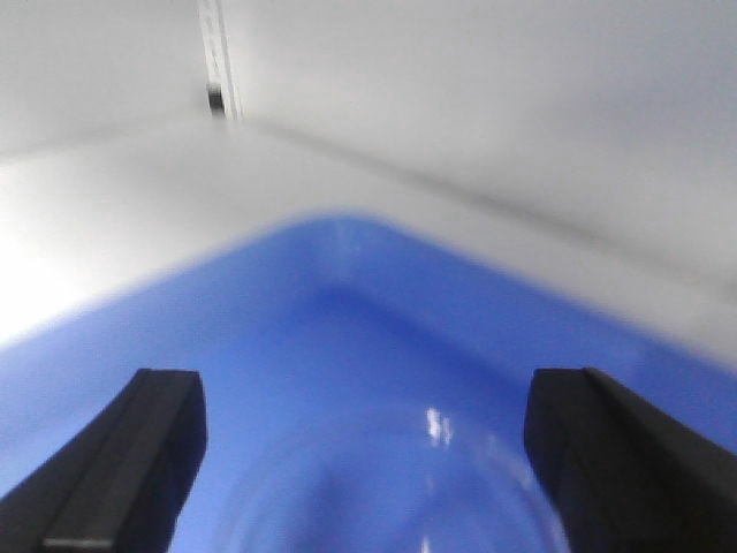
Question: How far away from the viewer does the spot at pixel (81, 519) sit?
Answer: About 2.7in from the camera.

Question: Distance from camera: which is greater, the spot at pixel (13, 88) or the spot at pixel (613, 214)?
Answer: The spot at pixel (13, 88) is farther.

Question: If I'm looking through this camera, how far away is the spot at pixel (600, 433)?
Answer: Close to 3.4in.

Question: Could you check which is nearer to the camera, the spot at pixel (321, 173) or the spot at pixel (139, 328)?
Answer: It's the spot at pixel (139, 328).

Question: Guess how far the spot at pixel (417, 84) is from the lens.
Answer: Looks like 15.7in.

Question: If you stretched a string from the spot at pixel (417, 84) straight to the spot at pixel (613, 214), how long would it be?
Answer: The distance is about 6.3in.

